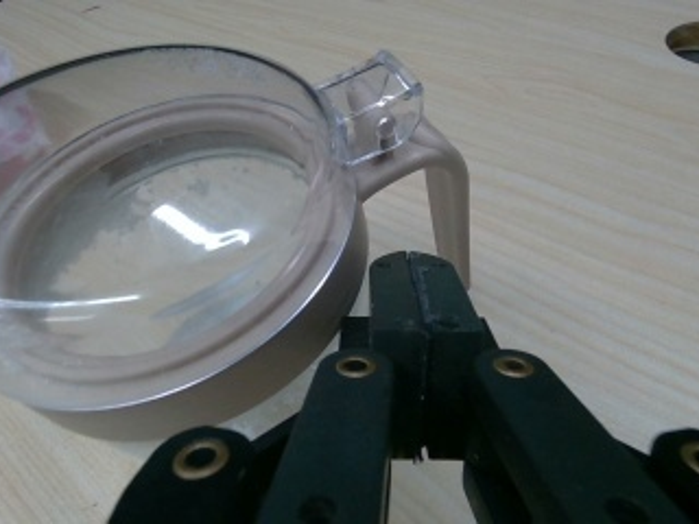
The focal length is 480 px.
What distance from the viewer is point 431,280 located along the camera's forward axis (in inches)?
3.65

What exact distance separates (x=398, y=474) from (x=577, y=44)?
261 millimetres

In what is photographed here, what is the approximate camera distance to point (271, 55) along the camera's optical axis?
0.314 m

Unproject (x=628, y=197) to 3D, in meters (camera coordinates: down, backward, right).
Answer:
(-0.028, -0.198, 0.119)

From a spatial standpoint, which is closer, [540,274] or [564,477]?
[564,477]

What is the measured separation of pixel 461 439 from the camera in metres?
0.078

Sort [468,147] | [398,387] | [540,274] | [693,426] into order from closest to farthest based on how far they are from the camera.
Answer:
[398,387], [693,426], [540,274], [468,147]

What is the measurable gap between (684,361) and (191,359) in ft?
0.511

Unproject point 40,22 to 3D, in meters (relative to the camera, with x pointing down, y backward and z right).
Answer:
(-0.200, -0.403, -0.258)

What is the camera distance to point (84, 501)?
15.6 centimetres

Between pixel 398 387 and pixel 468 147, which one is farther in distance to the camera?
pixel 468 147

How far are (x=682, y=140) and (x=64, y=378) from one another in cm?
25.4

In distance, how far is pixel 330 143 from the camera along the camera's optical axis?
0.089m

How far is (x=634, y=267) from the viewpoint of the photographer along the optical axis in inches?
6.96

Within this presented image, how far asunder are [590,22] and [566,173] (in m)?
0.139

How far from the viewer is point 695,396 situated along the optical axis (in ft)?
0.477

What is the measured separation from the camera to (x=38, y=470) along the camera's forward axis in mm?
164
